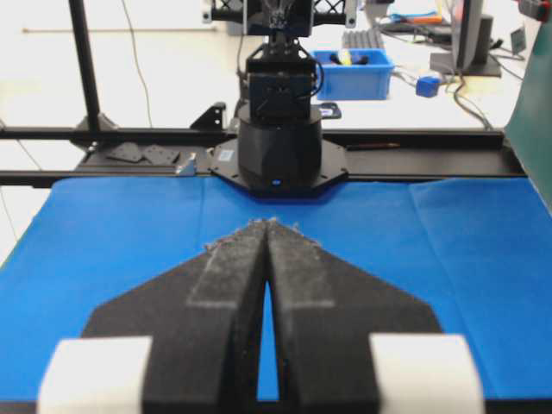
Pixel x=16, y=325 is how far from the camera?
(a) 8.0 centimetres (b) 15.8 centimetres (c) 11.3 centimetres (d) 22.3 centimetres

a

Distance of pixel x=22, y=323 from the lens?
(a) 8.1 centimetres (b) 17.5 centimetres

a

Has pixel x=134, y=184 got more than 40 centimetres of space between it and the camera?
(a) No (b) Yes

b

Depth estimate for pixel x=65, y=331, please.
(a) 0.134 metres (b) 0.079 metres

b

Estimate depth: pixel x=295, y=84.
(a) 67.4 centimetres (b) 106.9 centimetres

a

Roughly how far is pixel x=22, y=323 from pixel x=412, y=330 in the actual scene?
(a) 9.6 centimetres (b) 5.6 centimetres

b

